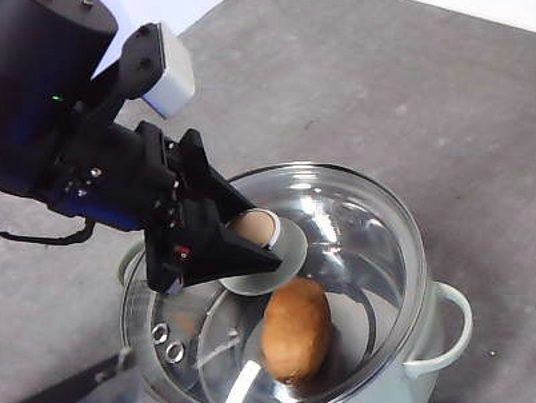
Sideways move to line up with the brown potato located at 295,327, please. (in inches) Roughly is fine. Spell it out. two inches left
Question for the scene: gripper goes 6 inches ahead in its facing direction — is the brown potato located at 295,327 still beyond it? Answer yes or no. yes
